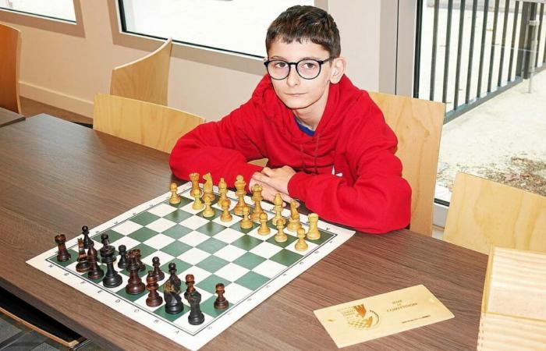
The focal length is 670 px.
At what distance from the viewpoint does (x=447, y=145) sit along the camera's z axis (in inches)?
120

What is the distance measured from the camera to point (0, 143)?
7.18 feet

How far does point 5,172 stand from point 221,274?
0.91m

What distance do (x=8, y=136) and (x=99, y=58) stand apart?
90.6 inches

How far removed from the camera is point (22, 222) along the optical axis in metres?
1.70

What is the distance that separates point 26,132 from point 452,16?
1.79 meters

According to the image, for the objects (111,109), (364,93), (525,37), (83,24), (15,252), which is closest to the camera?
(15,252)

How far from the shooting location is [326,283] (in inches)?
54.6

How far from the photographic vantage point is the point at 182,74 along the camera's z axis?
393 cm

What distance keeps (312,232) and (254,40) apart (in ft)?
7.31

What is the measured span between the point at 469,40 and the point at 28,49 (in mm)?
3395

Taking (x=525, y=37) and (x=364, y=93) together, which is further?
(x=525, y=37)

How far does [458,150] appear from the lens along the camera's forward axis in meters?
3.03

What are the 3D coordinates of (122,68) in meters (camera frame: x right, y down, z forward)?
(-0.56, -0.40, 2.49)

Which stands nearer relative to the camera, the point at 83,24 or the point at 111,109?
the point at 111,109

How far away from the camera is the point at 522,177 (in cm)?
286

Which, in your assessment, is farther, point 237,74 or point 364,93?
point 237,74

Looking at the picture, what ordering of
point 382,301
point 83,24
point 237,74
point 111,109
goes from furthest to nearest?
point 83,24 → point 237,74 → point 111,109 → point 382,301

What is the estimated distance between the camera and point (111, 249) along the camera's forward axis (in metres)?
1.48

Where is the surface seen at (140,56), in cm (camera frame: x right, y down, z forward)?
(-82, -74, 413)

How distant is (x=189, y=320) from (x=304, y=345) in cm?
23

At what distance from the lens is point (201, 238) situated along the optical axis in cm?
158

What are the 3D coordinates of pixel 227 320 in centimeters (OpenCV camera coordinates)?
(-9, 28, 128)
